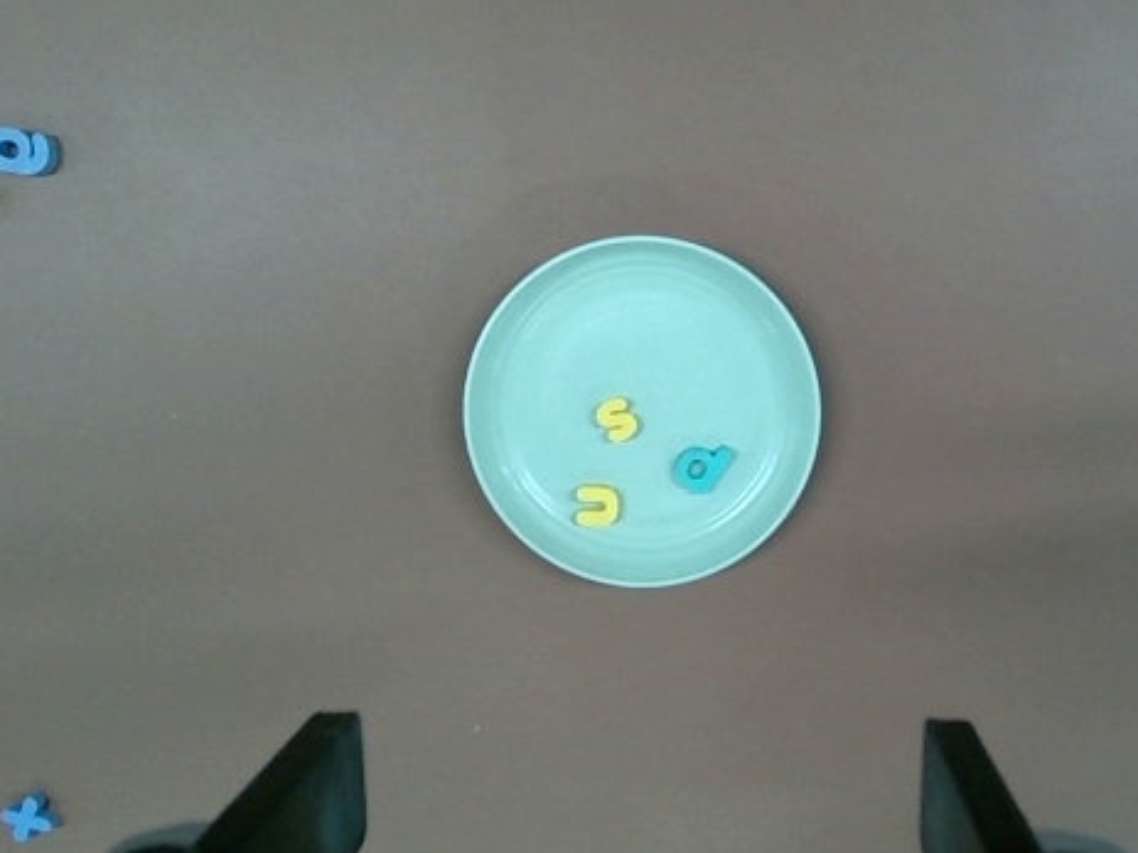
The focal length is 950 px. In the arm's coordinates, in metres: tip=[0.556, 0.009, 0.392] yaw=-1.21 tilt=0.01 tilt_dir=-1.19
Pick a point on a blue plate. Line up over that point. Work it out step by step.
Blue plate: pixel (640, 404)
Going straight down, the gripper lands at: (680, 420)
Error right in the picture ≈ -0.023 m
Error up in the picture ≈ 0.010 m
Picture right, in the arm's axes = (cos(yaw), sin(yaw)) = (cos(-1.21), sin(-1.21)) = (0.353, -0.936)
Picture up, in the arm's axes = (-sin(yaw), cos(yaw)) = (0.936, 0.353)
Move = error right * picture right + error up * picture up = -0.023 * (0.353, -0.936) + 0.010 * (0.936, 0.353) = (0.001, 0.025) m
Target = tip + move = (0.556, 0.009) + (0.001, 0.025) = (0.557, 0.034) m
Length of the move = sqrt(0.001^2 + 0.025^2) = 0.025 m
Lined up before the move (within 0.02 m)? 0.025 >= 0.02, so no
